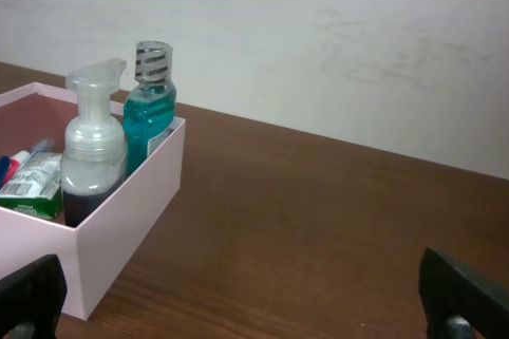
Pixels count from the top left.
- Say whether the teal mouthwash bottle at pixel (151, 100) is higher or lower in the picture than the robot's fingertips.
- Higher
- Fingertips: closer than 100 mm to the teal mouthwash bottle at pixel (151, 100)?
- No
